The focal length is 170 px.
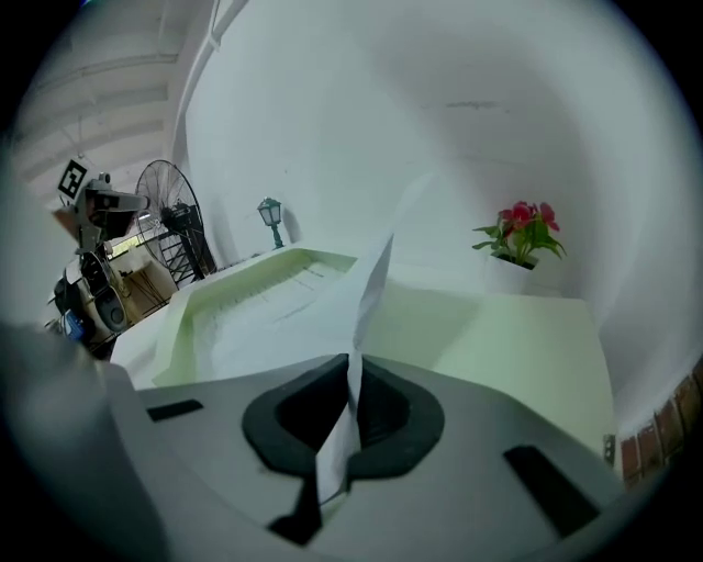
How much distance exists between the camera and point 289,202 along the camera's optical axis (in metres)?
0.480

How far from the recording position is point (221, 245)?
1.123 metres

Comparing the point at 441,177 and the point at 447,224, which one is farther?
the point at 447,224

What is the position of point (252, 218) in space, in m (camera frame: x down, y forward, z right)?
(-0.257, 0.658, -0.449)

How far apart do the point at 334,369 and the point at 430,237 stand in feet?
0.978

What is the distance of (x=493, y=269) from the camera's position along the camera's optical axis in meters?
0.200

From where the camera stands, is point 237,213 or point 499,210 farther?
point 237,213

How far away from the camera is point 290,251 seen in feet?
1.155

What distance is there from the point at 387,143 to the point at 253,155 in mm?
528

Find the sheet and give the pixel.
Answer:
(374, 280)

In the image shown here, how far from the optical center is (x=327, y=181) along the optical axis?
37.4 cm

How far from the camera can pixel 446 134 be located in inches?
8.05

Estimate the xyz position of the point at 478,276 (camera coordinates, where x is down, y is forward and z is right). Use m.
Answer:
(0.000, 0.274, 0.241)

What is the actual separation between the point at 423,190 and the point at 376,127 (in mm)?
158

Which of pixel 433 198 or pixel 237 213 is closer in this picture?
pixel 433 198

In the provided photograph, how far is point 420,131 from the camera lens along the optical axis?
8.83 inches

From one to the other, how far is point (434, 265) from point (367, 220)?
17.5 centimetres

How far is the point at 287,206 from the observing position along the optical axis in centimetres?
49.5
